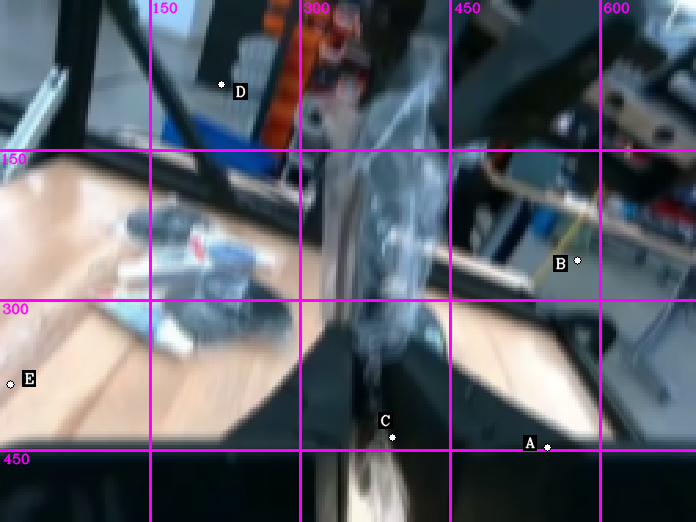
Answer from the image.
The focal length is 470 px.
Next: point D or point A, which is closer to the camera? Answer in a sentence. Of point D and point A, the shallower in depth is point A.
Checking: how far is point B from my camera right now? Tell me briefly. The camera sees point B at a depth of 428.4cm.
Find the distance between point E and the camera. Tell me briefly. The image puts point E at a depth of 29.1cm.
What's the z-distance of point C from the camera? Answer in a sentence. The distance between the camera and point C comes out to 8.8cm.
